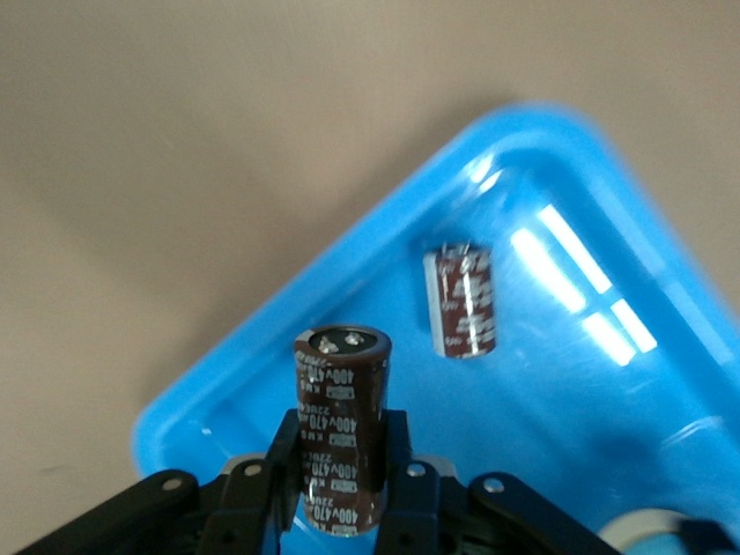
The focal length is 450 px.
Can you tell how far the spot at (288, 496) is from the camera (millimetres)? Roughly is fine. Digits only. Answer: 127
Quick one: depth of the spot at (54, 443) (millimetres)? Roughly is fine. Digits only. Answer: 262
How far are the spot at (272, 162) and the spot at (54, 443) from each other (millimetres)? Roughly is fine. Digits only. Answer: 213
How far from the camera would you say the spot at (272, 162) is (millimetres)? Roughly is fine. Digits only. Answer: 210
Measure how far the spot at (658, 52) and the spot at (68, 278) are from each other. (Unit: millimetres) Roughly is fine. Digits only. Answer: 299
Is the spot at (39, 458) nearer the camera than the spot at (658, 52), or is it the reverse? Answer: spot at (658, 52)
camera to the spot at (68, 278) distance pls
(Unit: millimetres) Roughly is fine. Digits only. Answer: 234
